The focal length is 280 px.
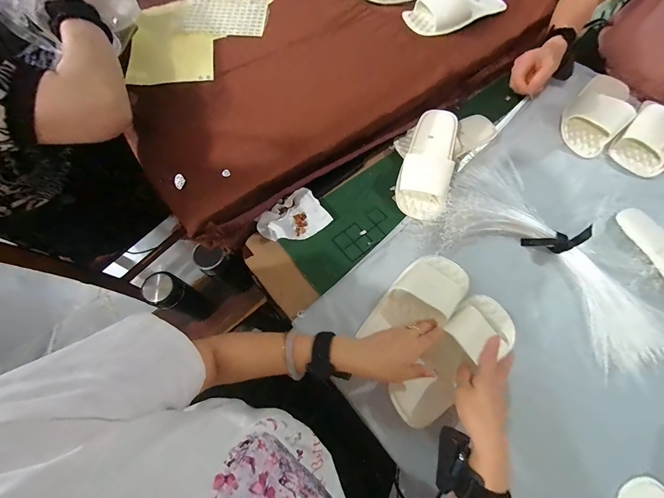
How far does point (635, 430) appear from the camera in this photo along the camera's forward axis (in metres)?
0.41

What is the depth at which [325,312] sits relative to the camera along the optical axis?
0.47 metres

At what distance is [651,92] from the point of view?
734mm

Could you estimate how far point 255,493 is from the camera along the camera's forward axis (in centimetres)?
21.6

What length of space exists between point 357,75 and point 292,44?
145 mm

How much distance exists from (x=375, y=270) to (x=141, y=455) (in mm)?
388

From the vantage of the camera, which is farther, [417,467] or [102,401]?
[417,467]

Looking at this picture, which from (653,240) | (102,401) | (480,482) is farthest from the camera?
(653,240)

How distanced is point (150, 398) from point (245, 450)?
90mm

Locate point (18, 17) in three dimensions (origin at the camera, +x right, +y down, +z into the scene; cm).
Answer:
(-48.1, -35.6, 43.2)

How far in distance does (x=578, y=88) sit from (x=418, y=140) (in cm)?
50.5

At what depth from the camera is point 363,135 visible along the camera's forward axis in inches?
20.33

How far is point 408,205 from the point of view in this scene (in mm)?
555

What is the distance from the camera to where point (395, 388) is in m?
0.41

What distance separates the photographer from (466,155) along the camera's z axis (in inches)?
24.08

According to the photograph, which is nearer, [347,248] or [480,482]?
[480,482]

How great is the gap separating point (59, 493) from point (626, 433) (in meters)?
0.65

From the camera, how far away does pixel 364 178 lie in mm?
586

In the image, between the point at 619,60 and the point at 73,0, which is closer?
the point at 73,0

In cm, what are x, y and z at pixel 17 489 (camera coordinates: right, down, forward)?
(-15.5, 11.9, 13.9)

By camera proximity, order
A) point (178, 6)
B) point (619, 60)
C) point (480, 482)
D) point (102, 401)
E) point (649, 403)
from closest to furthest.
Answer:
point (102, 401) → point (480, 482) → point (649, 403) → point (178, 6) → point (619, 60)

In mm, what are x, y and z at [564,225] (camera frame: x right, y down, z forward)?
(453, -46, 551)

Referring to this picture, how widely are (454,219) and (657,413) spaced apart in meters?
0.41
